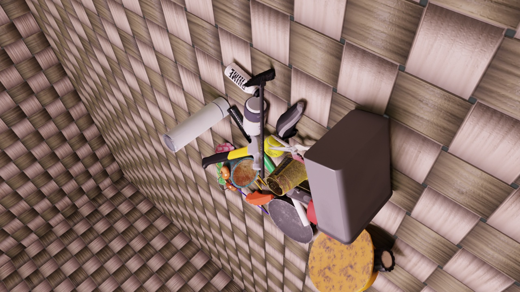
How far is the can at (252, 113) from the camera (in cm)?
106.2
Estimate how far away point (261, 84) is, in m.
0.977
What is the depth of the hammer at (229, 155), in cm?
120.4
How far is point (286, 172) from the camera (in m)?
1.042
